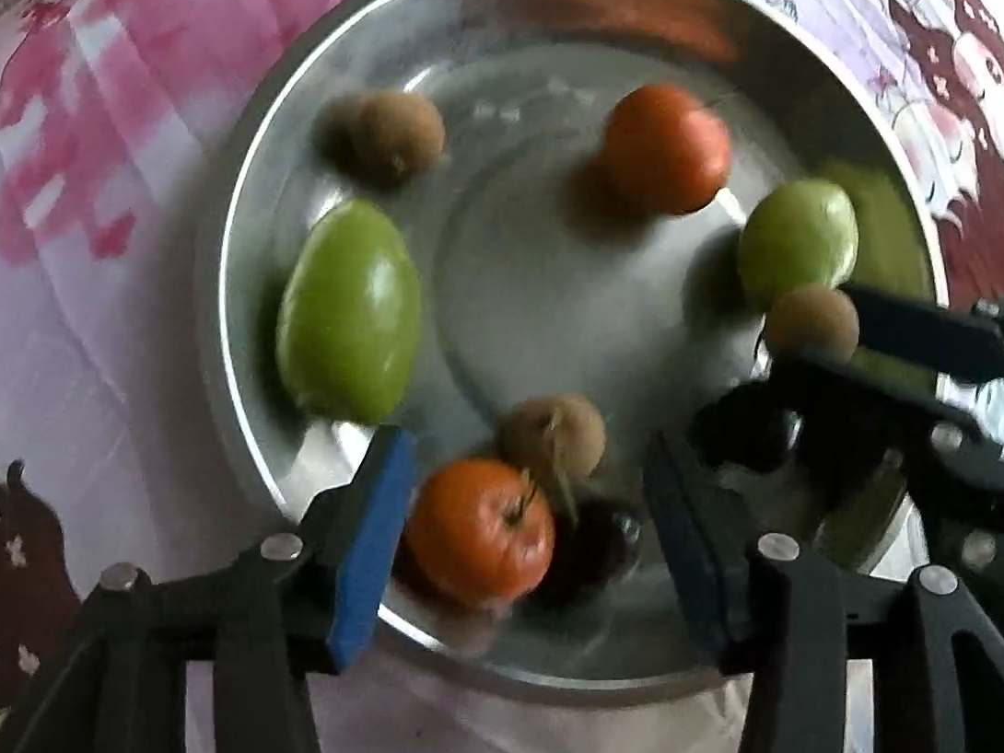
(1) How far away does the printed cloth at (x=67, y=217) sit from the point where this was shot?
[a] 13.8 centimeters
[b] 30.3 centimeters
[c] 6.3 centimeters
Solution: a
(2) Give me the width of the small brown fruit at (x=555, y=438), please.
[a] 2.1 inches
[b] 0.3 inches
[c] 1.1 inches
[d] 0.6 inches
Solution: c
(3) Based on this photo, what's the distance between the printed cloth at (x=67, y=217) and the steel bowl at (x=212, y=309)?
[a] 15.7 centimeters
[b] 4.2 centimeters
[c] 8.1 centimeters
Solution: c
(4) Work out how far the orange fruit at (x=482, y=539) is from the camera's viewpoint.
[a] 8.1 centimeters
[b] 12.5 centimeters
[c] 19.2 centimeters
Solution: b
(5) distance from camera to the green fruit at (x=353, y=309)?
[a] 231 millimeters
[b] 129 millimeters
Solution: b
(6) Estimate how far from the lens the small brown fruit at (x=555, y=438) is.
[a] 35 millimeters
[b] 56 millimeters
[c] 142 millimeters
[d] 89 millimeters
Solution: c
